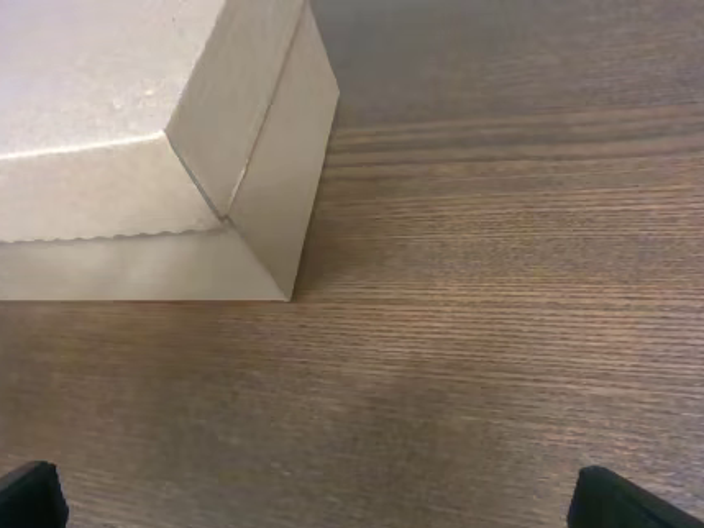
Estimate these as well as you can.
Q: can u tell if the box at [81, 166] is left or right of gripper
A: I'm going with left.
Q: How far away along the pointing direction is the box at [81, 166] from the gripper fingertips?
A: About 0.097 meters.
